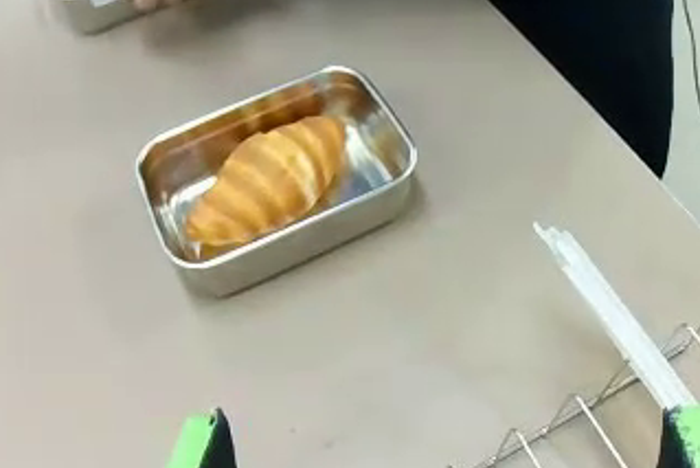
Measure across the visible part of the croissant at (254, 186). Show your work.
Actual span ≈ 12.6 cm
Opposite edges: (189, 214), (344, 148)
Span in the image = sqrt((344 - 189)^2 + (214 - 148)^2) = 168 px
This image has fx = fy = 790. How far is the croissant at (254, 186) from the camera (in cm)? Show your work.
Depth = focal length * actual span / span in the image = 790 * 12.6 / 168 = 59.2 cm
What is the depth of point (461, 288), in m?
0.54
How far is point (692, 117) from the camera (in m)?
1.78
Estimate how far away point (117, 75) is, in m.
0.69
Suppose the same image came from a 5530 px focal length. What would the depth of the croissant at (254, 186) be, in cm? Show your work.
Depth = focal length * actual span / span in the image = 5530 * 12.6 / 168 = 414.8 cm
